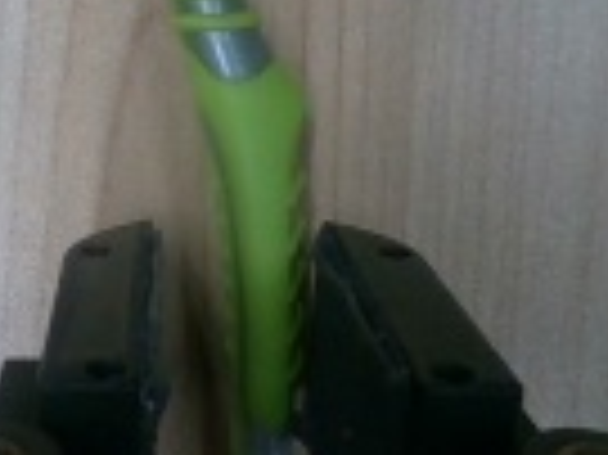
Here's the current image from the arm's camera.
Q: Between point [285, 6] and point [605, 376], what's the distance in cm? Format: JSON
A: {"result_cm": 5.7}
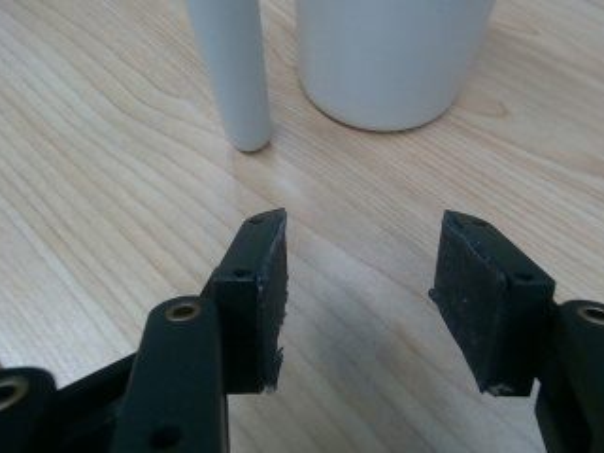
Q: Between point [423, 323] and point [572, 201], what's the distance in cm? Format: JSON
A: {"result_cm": 8.0}
